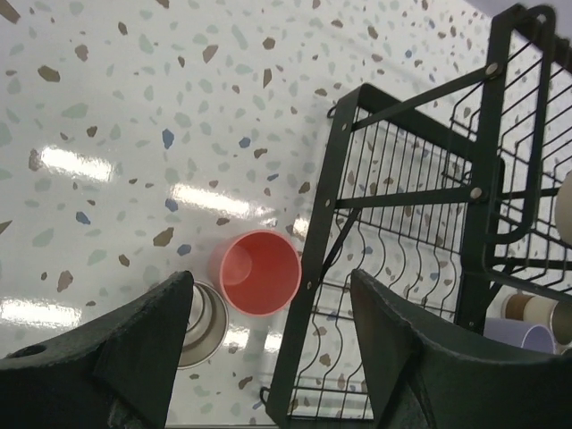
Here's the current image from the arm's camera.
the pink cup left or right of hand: left
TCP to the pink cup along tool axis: 143 mm
